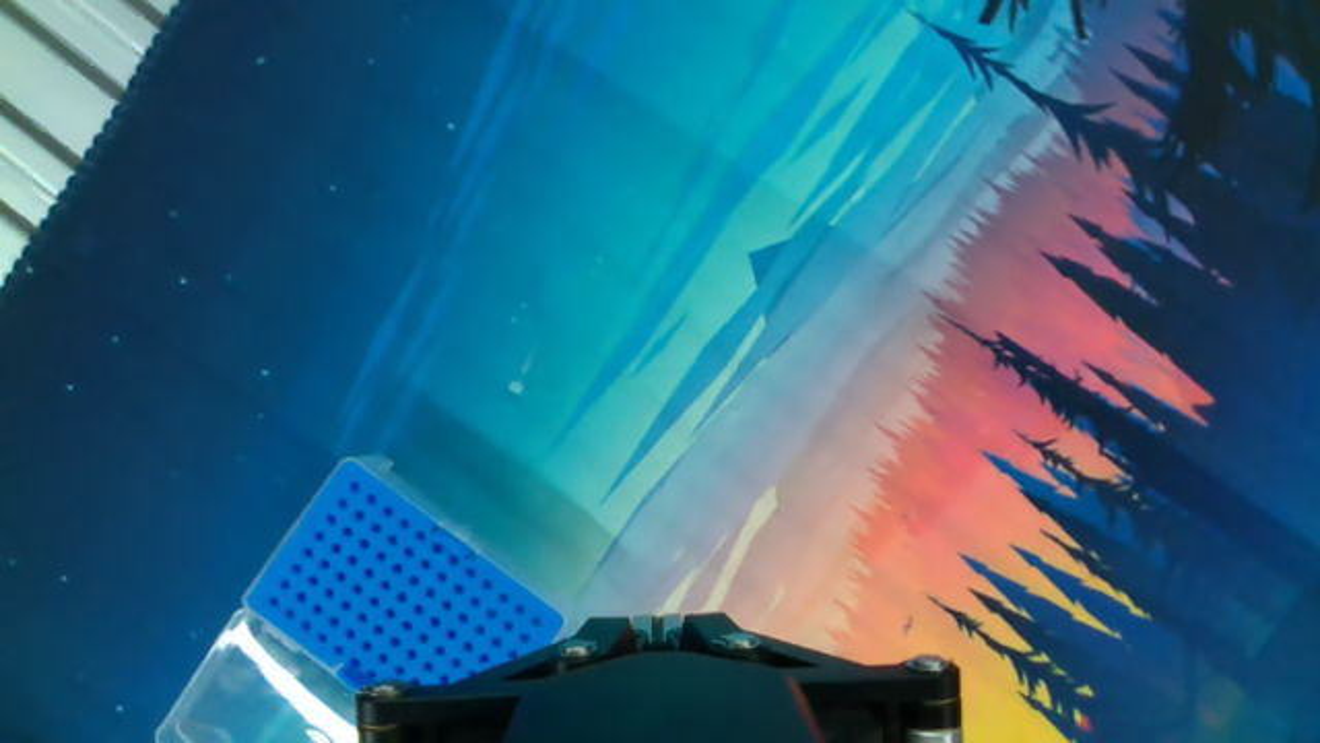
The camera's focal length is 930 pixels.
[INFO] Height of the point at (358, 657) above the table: 30 millimeters
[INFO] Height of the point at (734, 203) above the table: 0 millimeters
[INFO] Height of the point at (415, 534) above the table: 33 millimeters
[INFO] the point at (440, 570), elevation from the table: 33 millimeters
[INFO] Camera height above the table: 438 millimeters
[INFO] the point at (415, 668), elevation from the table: 31 millimeters
